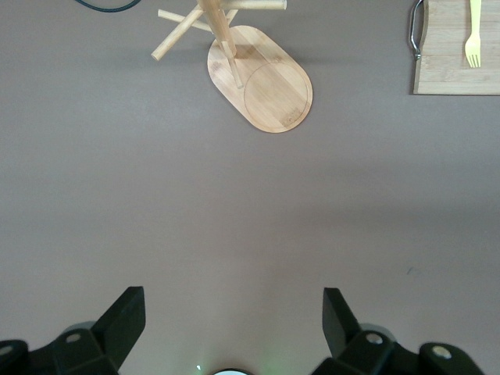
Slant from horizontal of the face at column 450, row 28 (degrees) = 0
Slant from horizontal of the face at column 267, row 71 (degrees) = 1
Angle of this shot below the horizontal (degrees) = 79
